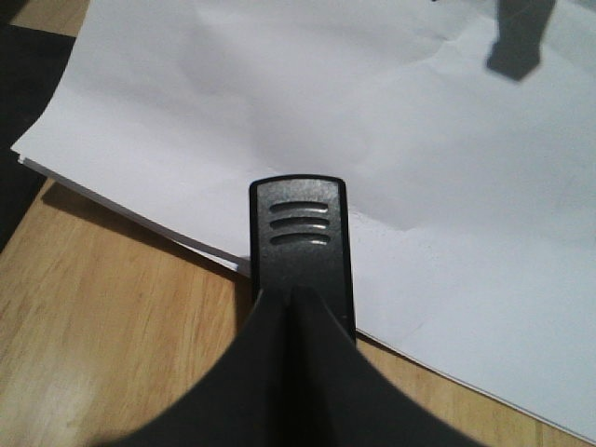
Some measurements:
Can you measure pixel (512, 372) to the stapler at (298, 234)?
=> approx 123 millimeters
How do the stapler at (298, 234) and the paper at (419, 186) compare, which is closer to the camera?
=> The stapler is nearer.
What is the distance between the camera and pixel (111, 209)?
=> Depth: 227 millimeters.
From where the camera sits, does pixel (508, 49) lie nearer than pixel (297, 47)?
=> no
How far is pixel (140, 220) from me, looking through this camera?
=> Close to 220 millimeters.
